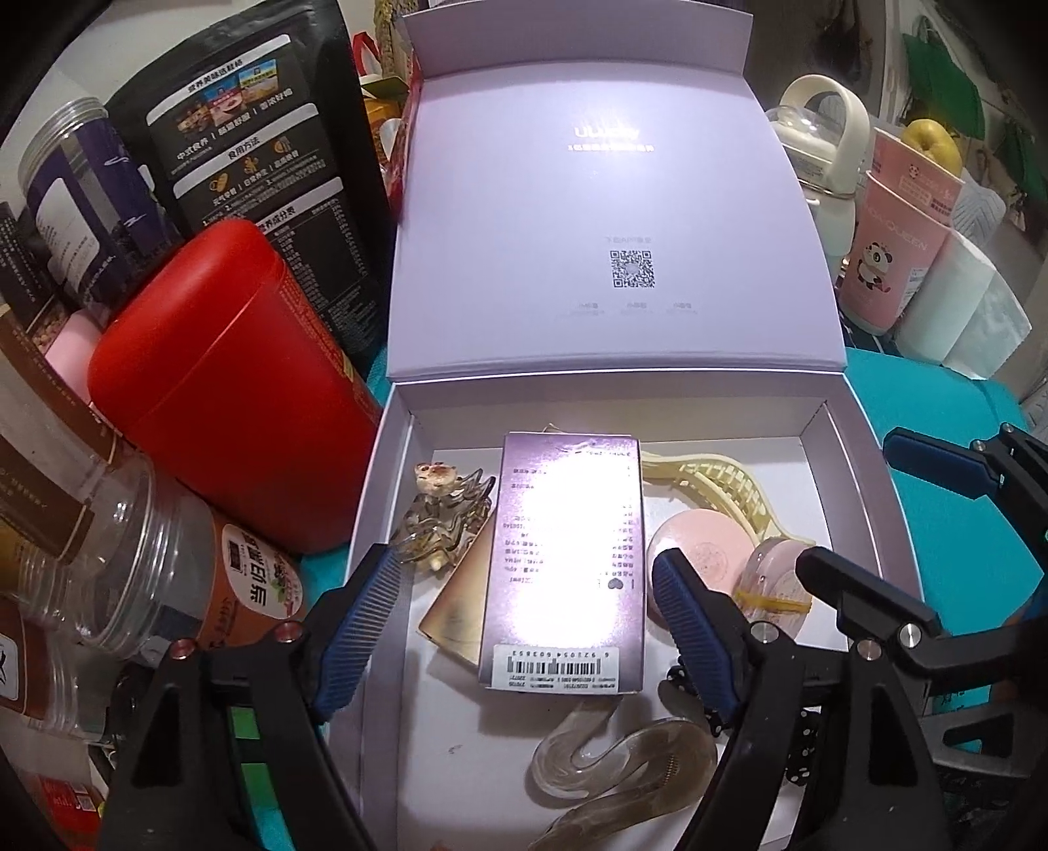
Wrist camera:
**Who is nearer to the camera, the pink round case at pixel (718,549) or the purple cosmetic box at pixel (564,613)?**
purple cosmetic box

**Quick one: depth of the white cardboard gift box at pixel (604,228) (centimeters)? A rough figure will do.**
16

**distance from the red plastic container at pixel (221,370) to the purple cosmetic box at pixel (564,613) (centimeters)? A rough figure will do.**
14

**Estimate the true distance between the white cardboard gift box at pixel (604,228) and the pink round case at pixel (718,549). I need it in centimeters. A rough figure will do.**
15

